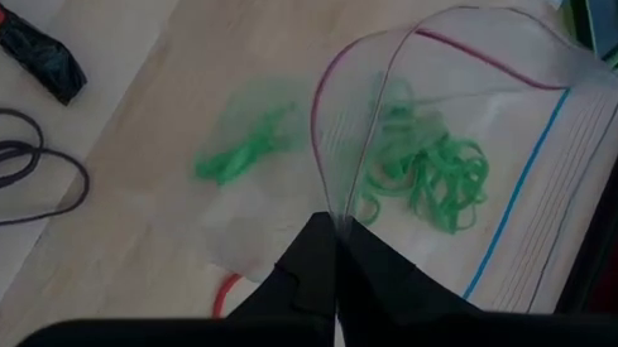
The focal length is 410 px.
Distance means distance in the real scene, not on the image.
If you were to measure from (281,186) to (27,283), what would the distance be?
0.143m

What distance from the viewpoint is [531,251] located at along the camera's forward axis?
0.417 meters

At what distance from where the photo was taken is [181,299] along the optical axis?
23.5 cm

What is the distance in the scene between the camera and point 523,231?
1.323 ft

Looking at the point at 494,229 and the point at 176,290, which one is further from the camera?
the point at 494,229

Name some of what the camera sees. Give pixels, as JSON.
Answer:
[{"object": "clear zip bag", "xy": [477, 157]}]

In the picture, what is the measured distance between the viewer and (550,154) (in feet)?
1.335

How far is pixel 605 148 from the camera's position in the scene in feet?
1.513

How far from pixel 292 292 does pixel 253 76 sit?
7.50 inches

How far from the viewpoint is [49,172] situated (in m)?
0.190

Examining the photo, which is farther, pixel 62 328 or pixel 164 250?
pixel 164 250

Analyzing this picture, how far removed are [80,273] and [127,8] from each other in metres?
0.136

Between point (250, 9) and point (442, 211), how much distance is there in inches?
8.54

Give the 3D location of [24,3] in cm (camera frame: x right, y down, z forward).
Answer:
(-12.7, -7.6, 17.4)

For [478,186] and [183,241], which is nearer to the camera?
[183,241]

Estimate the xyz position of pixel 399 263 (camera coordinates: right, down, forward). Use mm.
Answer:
(16, 16, 74)

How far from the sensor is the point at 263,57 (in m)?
0.238

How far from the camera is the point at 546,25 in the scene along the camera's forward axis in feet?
1.217
